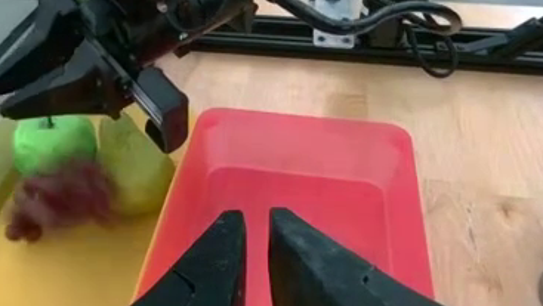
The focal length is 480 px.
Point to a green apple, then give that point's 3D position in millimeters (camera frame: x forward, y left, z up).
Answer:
(55,142), at (397, 189, 9)

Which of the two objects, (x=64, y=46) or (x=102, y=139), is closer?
(x=64, y=46)

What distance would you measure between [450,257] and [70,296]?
0.309m

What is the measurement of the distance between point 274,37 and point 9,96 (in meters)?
0.398

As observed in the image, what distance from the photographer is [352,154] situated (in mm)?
455

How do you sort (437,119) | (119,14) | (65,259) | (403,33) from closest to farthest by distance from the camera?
(119,14)
(65,259)
(437,119)
(403,33)

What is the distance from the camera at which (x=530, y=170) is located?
491 mm

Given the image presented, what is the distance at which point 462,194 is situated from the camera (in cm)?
46.5

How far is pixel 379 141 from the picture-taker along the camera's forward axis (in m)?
0.443

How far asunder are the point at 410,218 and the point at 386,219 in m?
0.057

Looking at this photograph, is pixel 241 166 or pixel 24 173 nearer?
pixel 24 173

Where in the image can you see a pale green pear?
[133,170]

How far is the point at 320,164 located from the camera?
0.466 meters

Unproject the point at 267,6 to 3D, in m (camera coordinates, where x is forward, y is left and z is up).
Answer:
(0.700, 0.009, 0.214)

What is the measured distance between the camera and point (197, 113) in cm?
53.7

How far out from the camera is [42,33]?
0.968 feet

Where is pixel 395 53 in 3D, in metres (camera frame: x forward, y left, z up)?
(0.609, -0.149, 0.122)

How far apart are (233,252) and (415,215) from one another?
0.319 metres

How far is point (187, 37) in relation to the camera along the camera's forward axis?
1.062 feet
